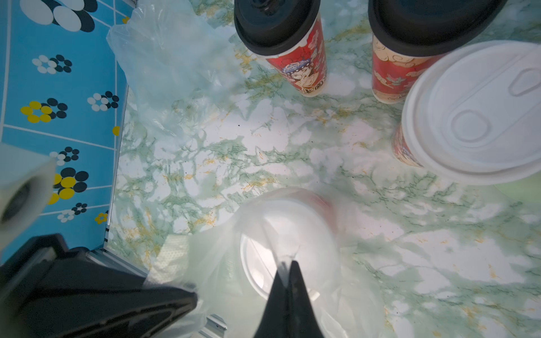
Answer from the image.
The white-lid cup @ 474,117: lateral and vertical shift needed to align the TCP, in centimetres? Reply in plain English.
12.5 cm right and 5.9 cm up, then it's aligned.
Along the gripper's forward direction, how far do the fingertips have left to the white-lid cup @ 474,117, in centimetres? Reply in plain English.
Still 6.1 cm.
